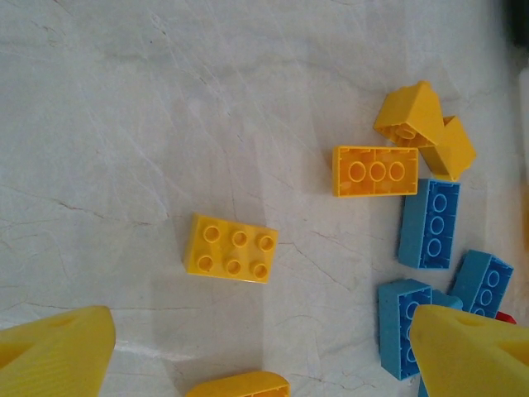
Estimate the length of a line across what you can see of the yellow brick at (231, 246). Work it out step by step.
Physical size ~ 3.1 cm
Opposite edges: (225, 278), (236, 222)
Size in pixels = sqrt((236 - 225)**2 + (278 - 222)**2) = 57 px
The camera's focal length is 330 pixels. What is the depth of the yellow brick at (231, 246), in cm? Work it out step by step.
Distance from the camera = focal length * physical size / size in pixels = 330 * 3.1 / 57 = 17.9 cm
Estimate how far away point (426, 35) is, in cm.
24.3
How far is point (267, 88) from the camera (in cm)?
20.1
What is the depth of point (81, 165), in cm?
16.8
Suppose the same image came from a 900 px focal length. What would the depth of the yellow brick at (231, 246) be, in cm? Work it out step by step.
Distance from the camera = focal length * physical size / size in pixels = 900 * 3.1 / 57 = 48.9 cm
